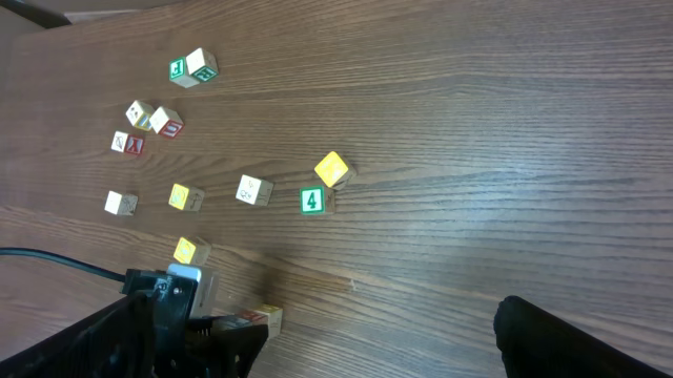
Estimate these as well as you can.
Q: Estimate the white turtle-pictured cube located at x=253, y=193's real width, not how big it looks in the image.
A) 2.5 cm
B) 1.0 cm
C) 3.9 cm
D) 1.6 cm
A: C
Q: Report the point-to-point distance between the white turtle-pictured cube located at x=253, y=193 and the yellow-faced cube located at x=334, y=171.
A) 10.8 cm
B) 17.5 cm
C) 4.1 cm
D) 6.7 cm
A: A
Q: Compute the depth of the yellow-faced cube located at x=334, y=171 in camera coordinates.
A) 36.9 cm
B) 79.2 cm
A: A
